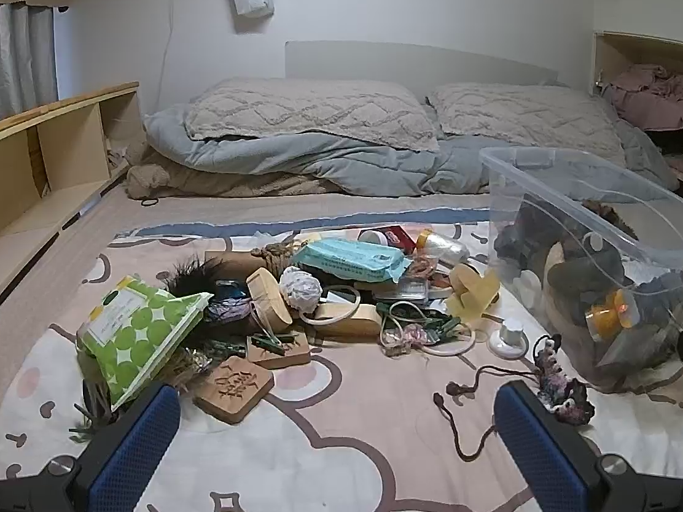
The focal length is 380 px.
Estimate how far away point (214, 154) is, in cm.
87.2
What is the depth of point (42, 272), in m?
0.571
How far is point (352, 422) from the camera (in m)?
0.358
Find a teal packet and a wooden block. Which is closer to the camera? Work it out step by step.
Teal packet: pixel (349, 259), depth: about 47.5 cm
Wooden block: pixel (233, 389), depth: about 38.2 cm
Comparison: 38.2 < 47.5
Closer: wooden block
